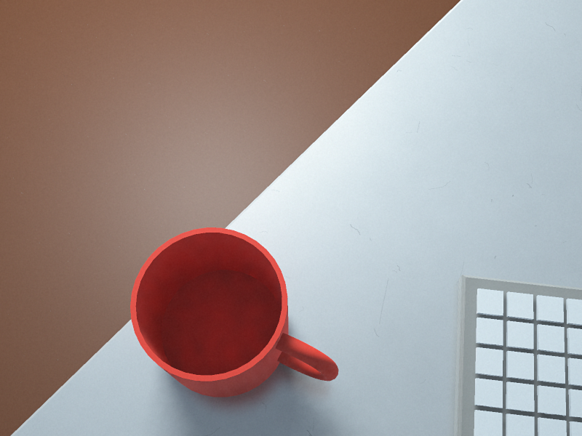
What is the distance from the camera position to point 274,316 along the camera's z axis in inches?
17.50

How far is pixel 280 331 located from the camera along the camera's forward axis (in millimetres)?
365

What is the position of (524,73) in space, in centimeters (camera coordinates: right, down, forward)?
(17.6, -10.9, 51.3)

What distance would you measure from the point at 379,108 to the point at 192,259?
7.27 inches

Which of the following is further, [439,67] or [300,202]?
[439,67]

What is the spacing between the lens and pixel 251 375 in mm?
381

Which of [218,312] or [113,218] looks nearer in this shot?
[218,312]

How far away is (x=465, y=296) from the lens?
17.26 inches

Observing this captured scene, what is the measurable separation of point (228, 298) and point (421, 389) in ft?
0.45

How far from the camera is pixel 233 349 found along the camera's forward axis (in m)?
0.44

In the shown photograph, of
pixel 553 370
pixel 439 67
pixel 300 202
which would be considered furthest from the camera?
pixel 439 67

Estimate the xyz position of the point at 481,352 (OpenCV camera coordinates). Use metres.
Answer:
(0.119, 0.084, 0.423)

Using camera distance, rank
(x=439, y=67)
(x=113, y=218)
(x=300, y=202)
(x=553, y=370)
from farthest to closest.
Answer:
1. (x=113, y=218)
2. (x=439, y=67)
3. (x=300, y=202)
4. (x=553, y=370)

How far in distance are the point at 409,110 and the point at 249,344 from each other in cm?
20.8

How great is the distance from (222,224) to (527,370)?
899 mm

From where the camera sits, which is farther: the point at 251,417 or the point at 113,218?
the point at 113,218

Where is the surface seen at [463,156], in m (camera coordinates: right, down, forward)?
(0.124, -0.044, 0.489)

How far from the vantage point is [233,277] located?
0.45m

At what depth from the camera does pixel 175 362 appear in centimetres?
43.4

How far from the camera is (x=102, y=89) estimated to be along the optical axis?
54.14 inches

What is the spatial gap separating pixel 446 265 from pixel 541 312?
0.07m

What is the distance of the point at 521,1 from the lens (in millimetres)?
537

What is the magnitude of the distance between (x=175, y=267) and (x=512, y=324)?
8.42 inches
